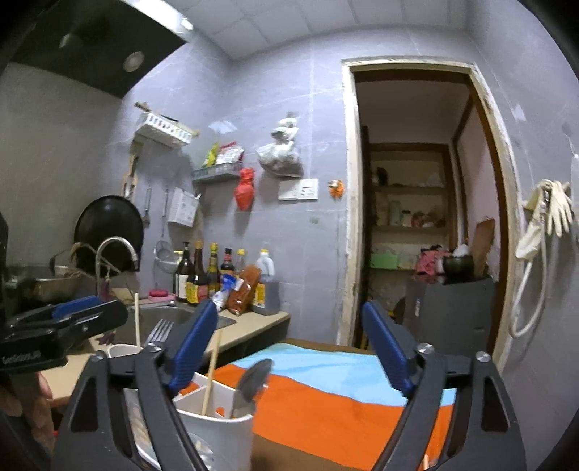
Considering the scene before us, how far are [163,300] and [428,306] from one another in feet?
4.147

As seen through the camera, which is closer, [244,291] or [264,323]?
[264,323]

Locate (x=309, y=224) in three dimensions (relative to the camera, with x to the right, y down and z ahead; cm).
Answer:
(9.0, -6.8, 88.0)

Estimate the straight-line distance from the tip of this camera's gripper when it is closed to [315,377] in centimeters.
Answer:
33.6

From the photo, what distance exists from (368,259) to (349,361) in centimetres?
134.8

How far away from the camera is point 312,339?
839 mm

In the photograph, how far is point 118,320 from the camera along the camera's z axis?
116 millimetres

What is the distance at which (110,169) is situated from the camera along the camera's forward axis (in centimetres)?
63.4

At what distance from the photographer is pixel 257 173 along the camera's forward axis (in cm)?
100.4

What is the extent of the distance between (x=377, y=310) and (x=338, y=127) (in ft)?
3.055

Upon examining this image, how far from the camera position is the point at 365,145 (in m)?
1.568

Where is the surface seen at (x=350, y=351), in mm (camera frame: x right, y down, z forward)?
(153, 263, 476)

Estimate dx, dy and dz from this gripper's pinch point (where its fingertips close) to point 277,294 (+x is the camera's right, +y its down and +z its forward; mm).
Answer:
(-42, 167, 730)

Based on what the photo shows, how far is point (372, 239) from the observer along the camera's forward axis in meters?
2.027

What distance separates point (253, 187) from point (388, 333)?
978mm

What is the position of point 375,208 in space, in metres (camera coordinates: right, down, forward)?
(0.843, -0.323, 2.001)

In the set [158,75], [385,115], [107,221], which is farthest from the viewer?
[385,115]

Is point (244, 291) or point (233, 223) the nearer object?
point (244, 291)

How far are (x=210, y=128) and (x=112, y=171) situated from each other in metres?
0.649

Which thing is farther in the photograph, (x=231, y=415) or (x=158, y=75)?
(x=158, y=75)

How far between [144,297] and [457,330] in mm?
1550

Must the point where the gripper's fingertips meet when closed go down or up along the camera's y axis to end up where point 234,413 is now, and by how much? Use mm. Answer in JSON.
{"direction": "down", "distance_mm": 121}

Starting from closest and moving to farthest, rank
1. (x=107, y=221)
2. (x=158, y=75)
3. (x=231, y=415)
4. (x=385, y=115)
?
1. (x=231, y=415)
2. (x=107, y=221)
3. (x=158, y=75)
4. (x=385, y=115)

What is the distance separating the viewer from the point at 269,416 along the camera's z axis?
257 mm

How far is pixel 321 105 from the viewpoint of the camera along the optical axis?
0.891 meters

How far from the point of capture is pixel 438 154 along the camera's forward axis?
1.702 meters

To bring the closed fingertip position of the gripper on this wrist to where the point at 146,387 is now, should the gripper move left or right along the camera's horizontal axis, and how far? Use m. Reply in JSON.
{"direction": "left", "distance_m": 0.051}
